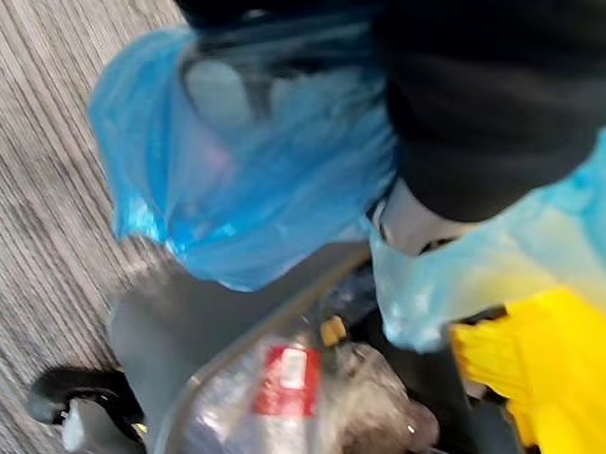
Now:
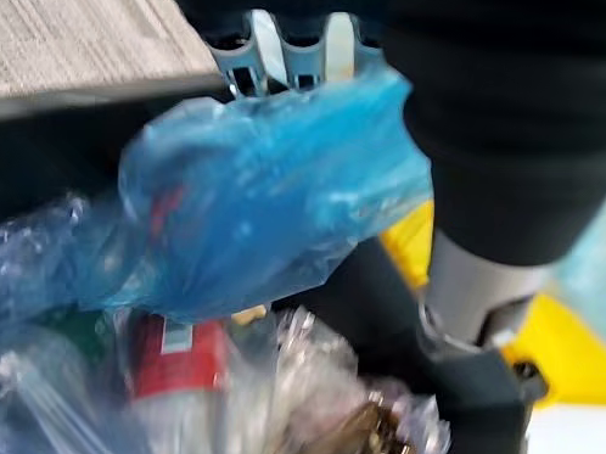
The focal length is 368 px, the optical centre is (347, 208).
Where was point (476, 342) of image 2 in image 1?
on the gripper
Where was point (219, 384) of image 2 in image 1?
[318, 415]
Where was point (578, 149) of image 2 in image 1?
on the gripper
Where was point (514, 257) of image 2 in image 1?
on the gripper
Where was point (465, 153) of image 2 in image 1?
on the gripper
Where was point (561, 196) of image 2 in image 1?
on the gripper
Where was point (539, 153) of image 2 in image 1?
on the gripper
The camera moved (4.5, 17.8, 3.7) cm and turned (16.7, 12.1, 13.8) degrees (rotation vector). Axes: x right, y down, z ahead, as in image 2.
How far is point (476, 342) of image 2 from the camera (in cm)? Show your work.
In image 1: it moves with the camera, so can't triangulate
Depth by eye ≈ 10.9 cm
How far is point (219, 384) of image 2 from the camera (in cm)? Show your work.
In image 1: (318, 415)
Lens distortion: small
With the camera's turn undone = (318, 415) rotated by (-16.7, -12.1, -13.8) degrees = (301, 611)
Disparity in y = 611 − 384 = 227 px
Pixels from centre = 611 − 208 = 403 px
Depth = (focal length × move down − pixels from centre × move ahead) / disparity = (368 × 17.8 − 403 × 3.7) / 227 = (6550.4 − 1491.1) / 227 = 5059.3 / 227 = 22.3 cm
